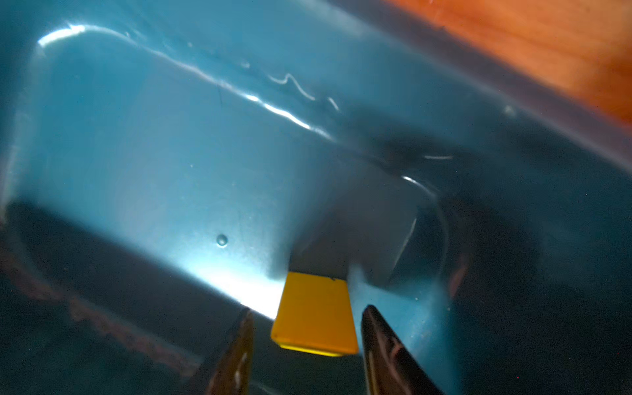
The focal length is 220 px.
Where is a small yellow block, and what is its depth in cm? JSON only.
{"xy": [312, 327], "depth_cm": 8.8}
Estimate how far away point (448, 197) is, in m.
0.10
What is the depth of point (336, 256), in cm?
11.0
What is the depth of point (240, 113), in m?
0.10
